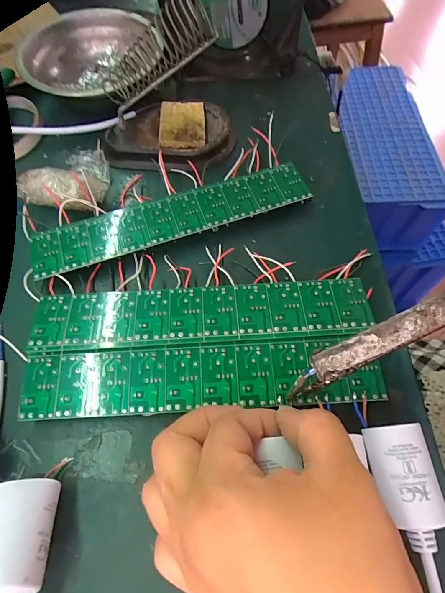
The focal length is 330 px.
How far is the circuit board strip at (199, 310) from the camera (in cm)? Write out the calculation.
Edge pixels: (32, 325), (368, 304)
True size ≈ 20.2 cm
Size in the image = √((368 − 32)² + (325 − 304)²) = 337 px
Distance from the camera = focal length × true size / size in the image = 330 × 20.2 / 337 = 19.8 cm
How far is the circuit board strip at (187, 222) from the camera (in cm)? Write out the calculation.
Edge pixels: (31, 258), (303, 179)
True size ≈ 20.3 cm
Size in the image = √((303 − 31)² + (258 − 179)²) = 283 px
Distance from the camera = focal length × true size / size in the image = 330 × 20.3 / 283 = 23.7 cm
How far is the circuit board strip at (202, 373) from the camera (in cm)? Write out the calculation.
Edge pixels: (20, 390), (381, 366)
True size ≈ 20.0 cm
Size in the image = √((381 − 20)² + (390 − 366)²) = 362 px
Distance from the camera = focal length × true size / size in the image = 330 × 20.0 / 362 = 18.2 cm
